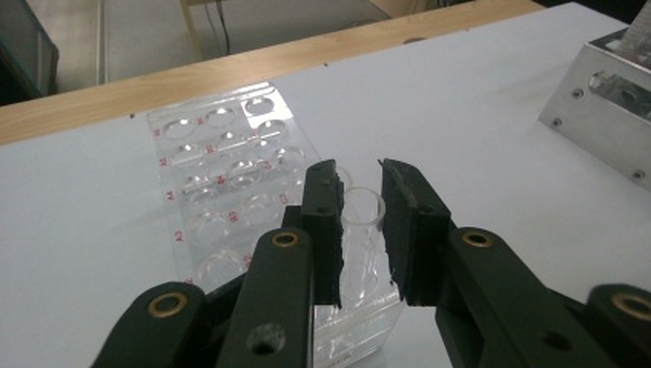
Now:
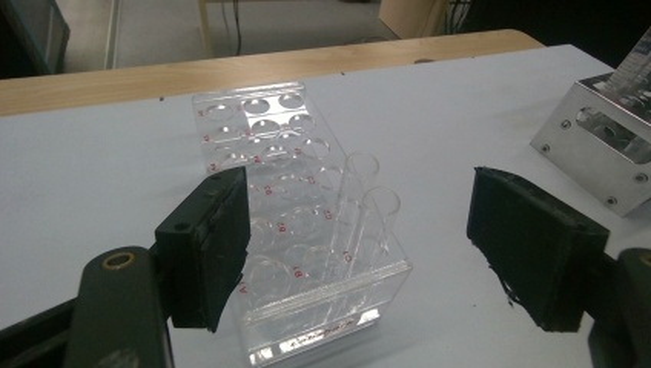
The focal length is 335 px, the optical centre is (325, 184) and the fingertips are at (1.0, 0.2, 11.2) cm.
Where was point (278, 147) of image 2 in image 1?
[247, 162]
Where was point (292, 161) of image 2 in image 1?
[262, 178]
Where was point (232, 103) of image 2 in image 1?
[193, 116]
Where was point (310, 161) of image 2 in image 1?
[283, 175]
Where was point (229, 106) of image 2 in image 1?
[190, 120]
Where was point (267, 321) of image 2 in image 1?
out of view
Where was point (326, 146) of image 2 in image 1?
[301, 154]
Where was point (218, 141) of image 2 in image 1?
[178, 162]
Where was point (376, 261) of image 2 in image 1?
[366, 289]
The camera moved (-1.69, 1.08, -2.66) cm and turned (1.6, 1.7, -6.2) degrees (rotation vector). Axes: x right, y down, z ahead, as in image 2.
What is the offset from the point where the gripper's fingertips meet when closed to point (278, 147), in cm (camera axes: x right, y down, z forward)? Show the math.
In image 1: (247, 162)
Lens distortion: small
Corrected for the turn = (247, 162) rotated by (-1.6, -1.7, 6.2) degrees = (239, 162)
Parallax in x = 239 - 278 = -39 px
Pixels from centre = 239 - 325 = -86 px
Depth = (focal length * move right - pixels from centre * move ahead) / parallax = (335 * (-1.69) - (-86) * (-2.66)) / (-39) = (-566.15 - 228.76) / (-39) = -794.91 / (-39) = 20.4 cm
Right of the camera = (x - centre x) * depth / focal length = (278 - 325) * 20.4 / 335 = -2.9 cm
Down from the camera = (y - centre y) * depth / focal length = (147 - 184) * 20.4 / 335 = -2.3 cm
Offset = (right, down, depth) - fingertips = (-2.9, -2.3, 20.4) - (1.0, 0.2, 11.2) = (-3.9, -2.5, 9.2) cm
Between the fingers? no
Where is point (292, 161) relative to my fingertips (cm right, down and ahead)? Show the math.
In image 1: (262, 178)
Lens distortion: small
Corrected for the turn = (262, 178) rotated by (-1.6, -1.7, 6.2) degrees = (252, 180)
Parallax in x = 252 - 292 = -40 px
Pixels from centre = 252 - 325 = -73 px
Depth = (focal length * move right - pixels from centre * move ahead) / parallax = (335 * (-1.69) - (-73) * (-2.66)) / (-40) = (-566.15 - 194.18) / (-40) = -760.33 / (-40) = 19.0 cm
Right of the camera = (x - centre x) * depth / focal length = (292 - 325) * 19.0 / 335 = -1.9 cm
Down from the camera = (y - centre y) * depth / focal length = (161 - 184) * 19.0 / 335 = -1.3 cm
Offset = (right, down, depth) - fingertips = (-1.9, -1.3, 19.0) - (1.0, 0.2, 11.2) = (-2.9, -1.5, 7.8) cm
Between the fingers? no
